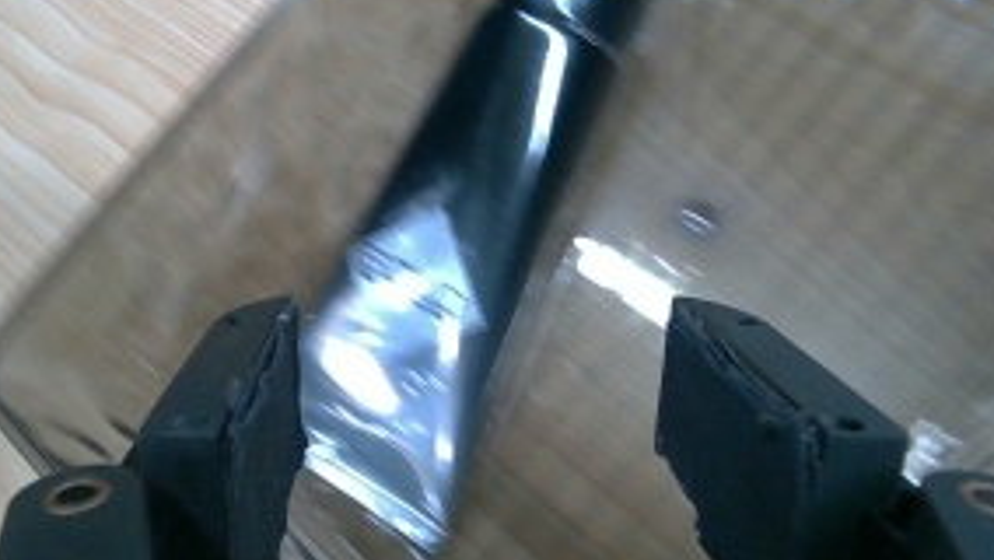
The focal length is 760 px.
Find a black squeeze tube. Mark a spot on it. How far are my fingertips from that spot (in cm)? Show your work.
Where the fingertips would meet: pixel (475, 355), depth: about 11.2 cm
Black squeeze tube: pixel (484, 162), depth: about 17.8 cm
Forward = object depth - fingertip depth = 17.8 - 11.2 = 6.6 cm
Right of the fingertips: about 0.7 cm
Down from the fingertips: about -4.1 cm
Straight-line distance = sqrt(forward^2 + right^2 + down^2) = sqrt(6.6^2 + 0.7^2 + (-4.1)^2) = 7.8 cm
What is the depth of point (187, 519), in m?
0.071
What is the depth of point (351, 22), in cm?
23.1
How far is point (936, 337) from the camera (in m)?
0.170
